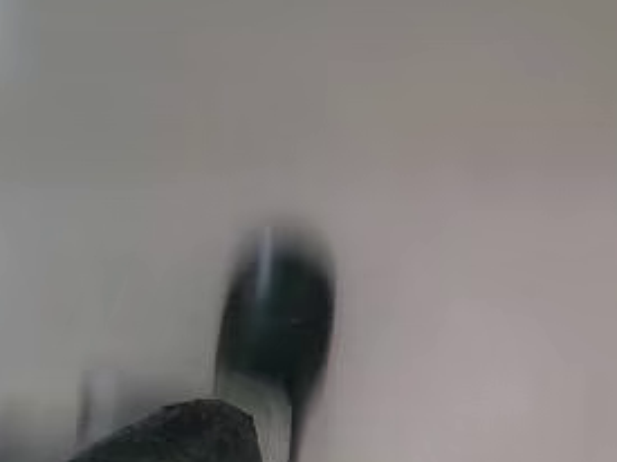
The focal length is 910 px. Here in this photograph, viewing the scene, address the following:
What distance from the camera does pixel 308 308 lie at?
2.034ft

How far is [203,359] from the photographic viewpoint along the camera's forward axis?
64.0cm

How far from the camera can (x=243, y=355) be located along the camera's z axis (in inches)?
24.43

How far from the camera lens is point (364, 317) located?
2.032 ft

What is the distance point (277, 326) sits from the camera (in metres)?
0.619

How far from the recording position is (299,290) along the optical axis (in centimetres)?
62.3
